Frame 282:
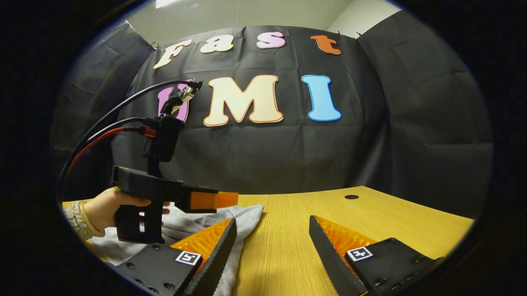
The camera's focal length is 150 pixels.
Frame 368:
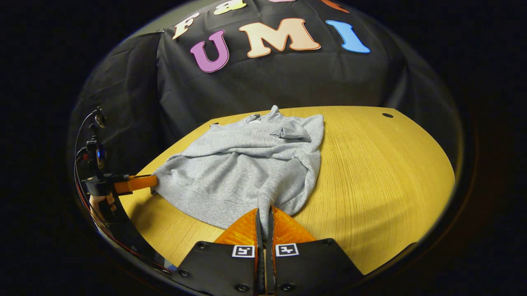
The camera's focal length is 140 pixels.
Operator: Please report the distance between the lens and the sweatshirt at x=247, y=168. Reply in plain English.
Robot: The sweatshirt at x=247, y=168 sits about 27.3 centimetres away.
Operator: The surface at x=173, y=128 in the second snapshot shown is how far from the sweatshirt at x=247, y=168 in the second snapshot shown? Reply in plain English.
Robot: ~95.7 centimetres
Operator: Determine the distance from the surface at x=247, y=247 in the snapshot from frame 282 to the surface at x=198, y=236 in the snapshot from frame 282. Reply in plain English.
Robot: It's about 18.2 centimetres.
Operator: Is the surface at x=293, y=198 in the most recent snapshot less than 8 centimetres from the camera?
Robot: Nope
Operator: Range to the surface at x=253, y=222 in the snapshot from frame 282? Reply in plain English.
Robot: Looks like 31.0 centimetres.
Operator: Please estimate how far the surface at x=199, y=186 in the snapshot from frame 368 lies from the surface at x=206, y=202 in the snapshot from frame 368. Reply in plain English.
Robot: 4.5 centimetres or so.
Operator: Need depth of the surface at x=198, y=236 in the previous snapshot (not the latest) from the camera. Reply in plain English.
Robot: It's about 9.5 centimetres away.
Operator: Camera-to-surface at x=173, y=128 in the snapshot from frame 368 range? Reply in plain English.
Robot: Approximately 87.6 centimetres.
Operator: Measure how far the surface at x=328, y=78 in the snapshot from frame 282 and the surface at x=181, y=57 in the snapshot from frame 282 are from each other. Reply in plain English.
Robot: ~99.7 centimetres
